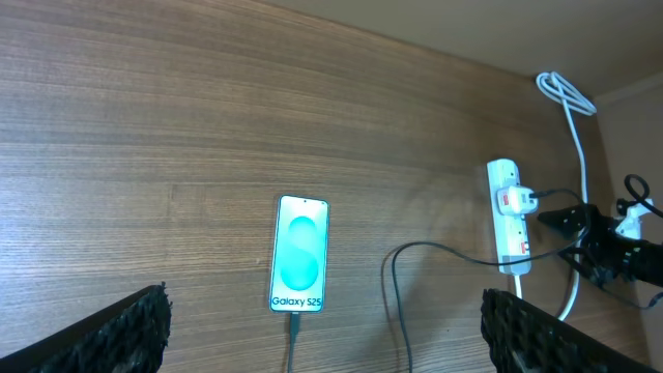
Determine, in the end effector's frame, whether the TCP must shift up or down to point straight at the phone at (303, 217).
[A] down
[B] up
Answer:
A
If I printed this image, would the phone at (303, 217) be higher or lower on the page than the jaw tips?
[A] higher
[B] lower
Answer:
A
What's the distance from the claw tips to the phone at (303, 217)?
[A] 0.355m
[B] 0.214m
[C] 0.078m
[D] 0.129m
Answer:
A
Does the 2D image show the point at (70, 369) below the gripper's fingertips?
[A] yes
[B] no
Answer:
A
